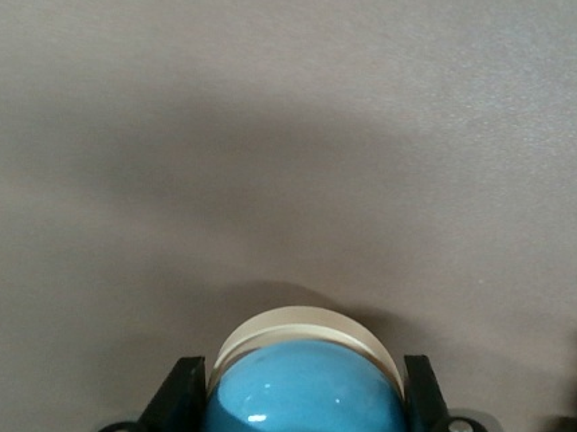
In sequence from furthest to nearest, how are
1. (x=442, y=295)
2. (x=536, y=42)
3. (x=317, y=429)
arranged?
(x=442, y=295) > (x=536, y=42) > (x=317, y=429)

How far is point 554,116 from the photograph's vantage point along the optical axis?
16.1 centimetres

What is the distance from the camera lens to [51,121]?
0.18m

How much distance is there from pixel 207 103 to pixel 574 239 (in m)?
0.13

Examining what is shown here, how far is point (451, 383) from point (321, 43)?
12.6 centimetres

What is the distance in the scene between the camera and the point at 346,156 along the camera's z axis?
0.17 meters

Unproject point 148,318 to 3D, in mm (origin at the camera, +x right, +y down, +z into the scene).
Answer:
(-50, 36, 192)

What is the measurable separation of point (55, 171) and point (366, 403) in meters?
0.13

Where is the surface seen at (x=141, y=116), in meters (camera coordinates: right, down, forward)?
(-0.049, -0.034, 0.179)

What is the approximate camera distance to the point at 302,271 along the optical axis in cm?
18.2

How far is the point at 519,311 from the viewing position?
0.17 metres

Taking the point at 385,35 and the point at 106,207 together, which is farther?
the point at 106,207

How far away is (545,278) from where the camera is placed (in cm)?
17.2

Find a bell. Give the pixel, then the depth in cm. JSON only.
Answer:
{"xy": [301, 409], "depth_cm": 12.9}

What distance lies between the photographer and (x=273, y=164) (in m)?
0.18

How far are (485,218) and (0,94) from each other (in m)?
0.17

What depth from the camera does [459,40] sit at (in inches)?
6.30

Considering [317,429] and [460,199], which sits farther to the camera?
[460,199]
